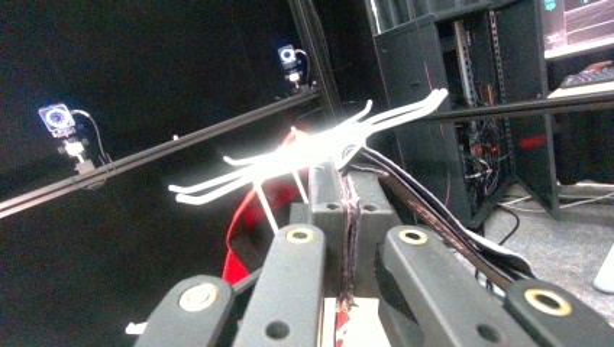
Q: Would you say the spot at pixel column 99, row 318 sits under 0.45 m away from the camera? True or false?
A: False
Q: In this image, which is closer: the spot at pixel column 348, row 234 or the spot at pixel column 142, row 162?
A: spot at pixel column 348, row 234
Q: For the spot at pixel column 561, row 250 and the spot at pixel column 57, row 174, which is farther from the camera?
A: spot at pixel column 561, row 250
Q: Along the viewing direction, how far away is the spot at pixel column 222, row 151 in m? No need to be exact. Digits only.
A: 1.29
